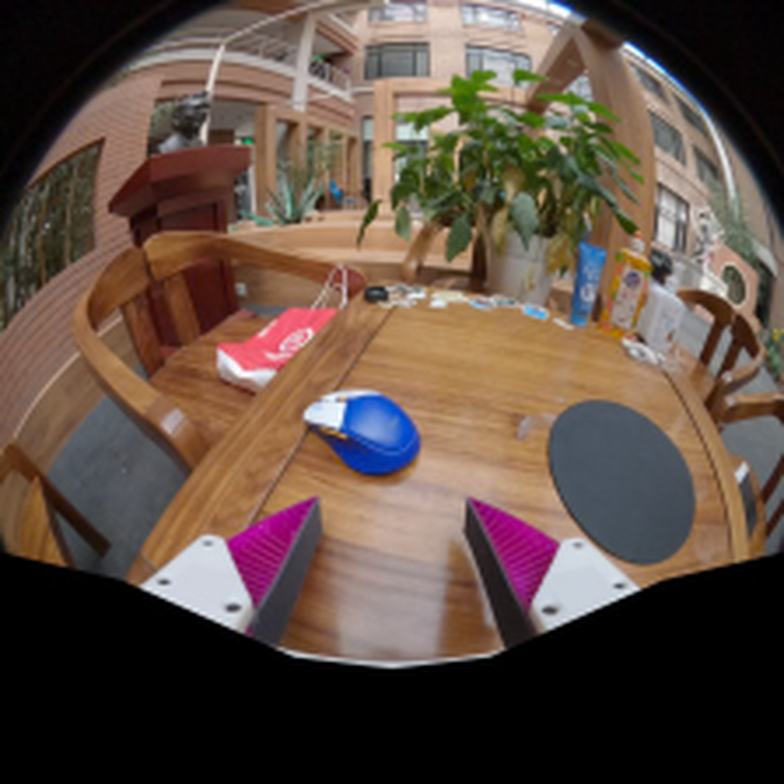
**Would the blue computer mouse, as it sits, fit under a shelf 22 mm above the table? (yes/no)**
No.

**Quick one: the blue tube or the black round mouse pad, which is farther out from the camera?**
The blue tube.

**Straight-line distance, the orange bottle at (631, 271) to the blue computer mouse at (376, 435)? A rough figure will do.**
About 538 mm.

